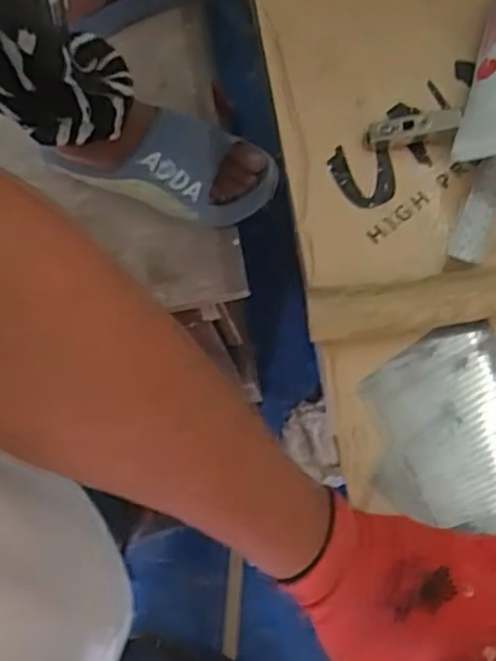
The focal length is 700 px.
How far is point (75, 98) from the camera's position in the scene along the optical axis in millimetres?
641

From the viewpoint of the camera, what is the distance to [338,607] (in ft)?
1.274

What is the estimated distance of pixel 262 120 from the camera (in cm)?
179.2

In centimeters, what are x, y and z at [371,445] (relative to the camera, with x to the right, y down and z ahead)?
(8.5, 7.9, 47.1)

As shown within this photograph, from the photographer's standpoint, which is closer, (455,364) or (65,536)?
(65,536)

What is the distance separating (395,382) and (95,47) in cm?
49.4

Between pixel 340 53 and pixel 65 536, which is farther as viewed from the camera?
pixel 340 53

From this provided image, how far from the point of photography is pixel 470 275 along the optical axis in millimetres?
473

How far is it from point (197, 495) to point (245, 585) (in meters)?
0.972

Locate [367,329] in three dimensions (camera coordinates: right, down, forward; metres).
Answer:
(0.083, 0.000, 0.476)

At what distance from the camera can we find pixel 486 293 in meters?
0.468

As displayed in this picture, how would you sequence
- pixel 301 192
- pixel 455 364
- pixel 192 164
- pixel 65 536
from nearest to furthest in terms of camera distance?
pixel 65 536 < pixel 455 364 < pixel 301 192 < pixel 192 164

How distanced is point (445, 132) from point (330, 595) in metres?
0.345

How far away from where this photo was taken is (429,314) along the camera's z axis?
18.44 inches

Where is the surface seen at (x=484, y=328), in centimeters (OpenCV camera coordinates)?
(16.8, -0.1, 48.1)

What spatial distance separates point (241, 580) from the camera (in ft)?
4.129

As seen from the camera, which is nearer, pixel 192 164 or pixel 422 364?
pixel 422 364

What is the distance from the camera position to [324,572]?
15.44 inches

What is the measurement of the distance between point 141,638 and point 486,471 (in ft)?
3.185

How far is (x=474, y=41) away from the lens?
55.6cm

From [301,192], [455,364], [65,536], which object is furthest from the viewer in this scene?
[301,192]

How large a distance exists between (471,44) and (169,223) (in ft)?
1.313

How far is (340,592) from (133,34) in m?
0.783
